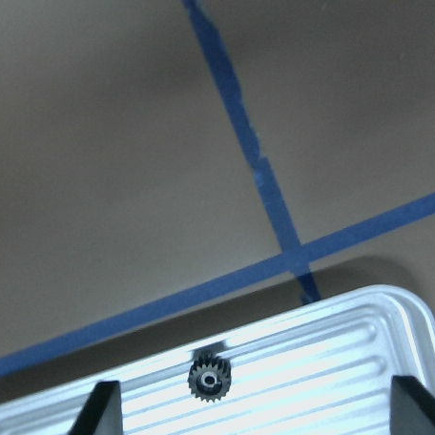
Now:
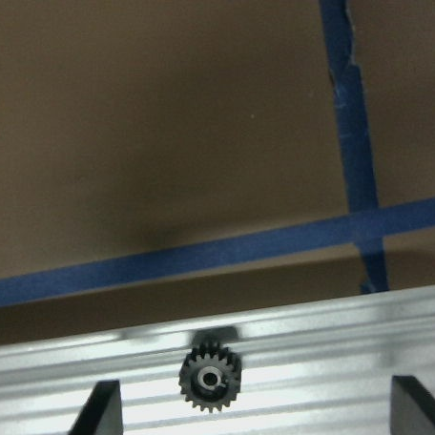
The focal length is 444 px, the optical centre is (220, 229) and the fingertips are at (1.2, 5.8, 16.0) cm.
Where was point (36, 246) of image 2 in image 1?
[73, 312]
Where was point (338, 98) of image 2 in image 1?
[257, 180]
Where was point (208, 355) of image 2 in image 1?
[204, 365]
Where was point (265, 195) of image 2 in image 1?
[222, 250]
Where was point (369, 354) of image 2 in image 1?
[317, 343]
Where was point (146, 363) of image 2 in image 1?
[164, 377]
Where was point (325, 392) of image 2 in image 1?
[292, 374]
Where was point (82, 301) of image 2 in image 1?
[112, 343]
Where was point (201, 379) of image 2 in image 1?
[203, 381]
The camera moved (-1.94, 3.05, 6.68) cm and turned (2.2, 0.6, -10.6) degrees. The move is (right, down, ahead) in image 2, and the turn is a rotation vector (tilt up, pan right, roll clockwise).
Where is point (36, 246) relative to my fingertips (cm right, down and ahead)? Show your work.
Same point in image 1: (73, 312)
Lens distortion: small
With the camera's turn undone = (73, 312) rotated by (-2.2, -0.6, 10.6) degrees = (52, 301)
Parallax in y = 301 - 246 = 55 px
Pixels from centre = 301 - 229 = 72 px
Depth = (focal length * move down - pixels from centre * move ahead) / parallax = (444 * 3.05 - 72 * 6.68) / 55 = (1354.2 - 480.96) / 55 = 873.24 / 55 = 15.9 cm
Right of the camera = (x - centre x) * depth / focal length = (36 - 220) * 15.9 / 444 = -6.6 cm
Down from the camera = (y - centre y) * depth / focal length = (246 - 229) * 15.9 / 444 = 0.6 cm
From the fingertips = (right, down, depth) - fingertips = (-6.6, 0.6, 15.9) - (1.2, 5.8, 16.0) = (-7.8, -5.2, -0.1) cm
Between the fingers? no
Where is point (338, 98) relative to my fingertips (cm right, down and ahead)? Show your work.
Same point in image 1: (257, 180)
Lens distortion: small
With the camera's turn undone = (257, 180) rotated by (-2.2, -0.6, 10.6) degrees = (259, 204)
Parallax in y = 204 - 98 = 106 px
Pixels from centre = 204 - 229 = -25 px
Depth = (focal length * move down - pixels from centre * move ahead) / parallax = (444 * 3.05 - (-25) * 6.68) / 106 = (1354.2 - (-167)) / 106 = 1521.2 / 106 = 14.4 cm
Right of the camera = (x - centre x) * depth / focal length = (338 - 220) * 14.4 / 444 = 3.8 cm
Down from the camera = (y - centre y) * depth / focal length = (98 - 229) * 14.4 / 444 = -4.2 cm
From the fingertips = (right, down, depth) - fingertips = (3.8, -4.2, 14.4) - (1.2, 5.8, 16.0) = (2.6, -10.0, -1.6) cm
Between the fingers? no
